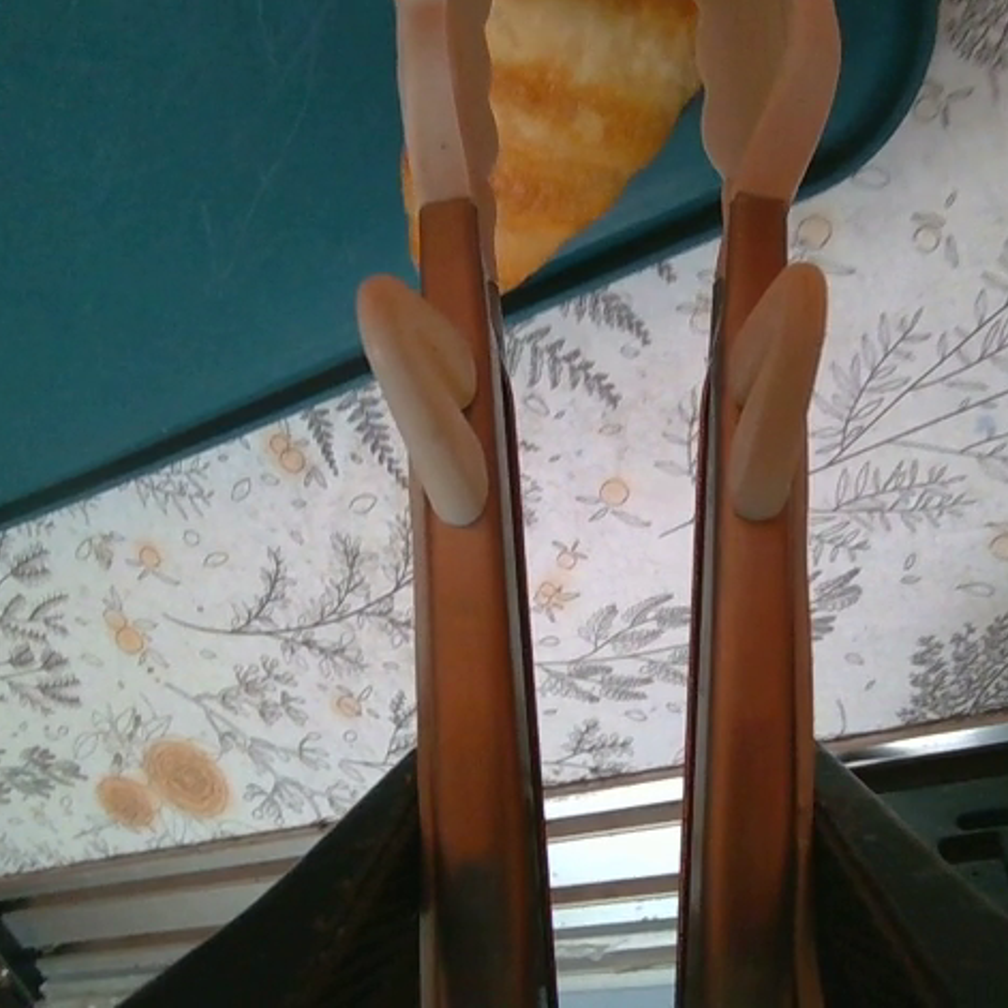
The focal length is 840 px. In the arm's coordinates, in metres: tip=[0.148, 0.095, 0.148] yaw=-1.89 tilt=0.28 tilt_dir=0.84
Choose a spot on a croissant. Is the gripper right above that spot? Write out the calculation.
Croissant: at (596, 75)
Where the gripper would land: (613, 781)
Offset right in the picture ≈ -0.027 m
Offset up in the picture ≈ 0.085 m
Picture right, in the arm's axes = (cos(yaw), sin(yaw)) = (cos(-1.89), sin(-1.89)) = (-0.314, -0.949)
Picture up, in the arm's axes = (-sin(yaw), cos(yaw)) = (0.949, -0.314)
Move = offset right · picture right + offset up · picture up = -0.027 · (-0.314, -0.949) + 0.085 · (0.949, -0.314) = (0.089, -0.001) m
Goal = tip + move = (0.148, 0.095) + (0.089, -0.001) = (0.237, 0.094) m
Distance to move = √(0.089² + (-0.001)²) = 0.089 m
Lined up (within 0.02 m)? 0.089 ≥ 0.02, so no
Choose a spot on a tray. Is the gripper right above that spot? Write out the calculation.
Tray: at (153, 178)
Where the gripper would land: (613, 781)
Offset right in the picture ≈ -0.166 m
Offset up in the picture ≈ 0.070 m
Picture right, in the arm's axes = (cos(yaw), sin(yaw)) = (cos(-1.89), sin(-1.89)) = (-0.314, -0.949)
Picture up, in the arm's axes = (-sin(yaw), cos(yaw)) = (0.949, -0.314)
Move = offset right · picture right + offset up · picture up = -0.166 · (-0.314, -0.949) + 0.070 · (0.949, -0.314) = (0.119, 0.136) m
Goal = tip + move = (0.148, 0.095) + (0.119, 0.136) = (0.267, 0.231) m
Distance to move = √(0.119² + 0.136²) = 0.181 m
Lined up (within 0.02 m)? 0.181 ≥ 0.02, so no
